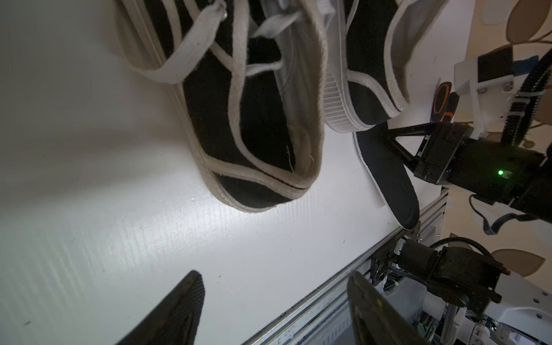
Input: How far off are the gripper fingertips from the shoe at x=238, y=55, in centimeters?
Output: 10.6 centimeters
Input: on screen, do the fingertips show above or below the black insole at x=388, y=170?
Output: below
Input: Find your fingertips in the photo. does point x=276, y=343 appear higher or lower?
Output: lower
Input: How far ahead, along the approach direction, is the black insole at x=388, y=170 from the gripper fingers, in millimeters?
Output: 228 millimeters
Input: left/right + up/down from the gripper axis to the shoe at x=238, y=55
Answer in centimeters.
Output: left: 1.8 centimeters; up: 9.3 centimeters
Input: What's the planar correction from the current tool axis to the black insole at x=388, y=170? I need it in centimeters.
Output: right: 19.0 centimeters; down: 5.6 centimeters
